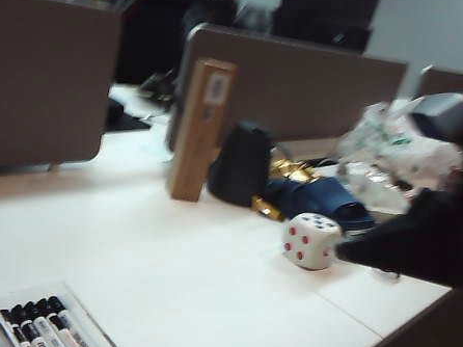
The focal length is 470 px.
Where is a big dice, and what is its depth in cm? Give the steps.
Position in the image: (312, 234)
Opposite edges: (299, 265), (319, 215)
Size in pixels = sqrt((319 - 299)^2 + (265 - 215)^2) = 54 px
True size ≈ 10.5 cm
Distance = focal length * true size / size in pixels = 470 * 10.5 / 54 = 91.4 cm
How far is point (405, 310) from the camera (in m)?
0.841
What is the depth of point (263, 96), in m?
1.337
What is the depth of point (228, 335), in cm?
66.5
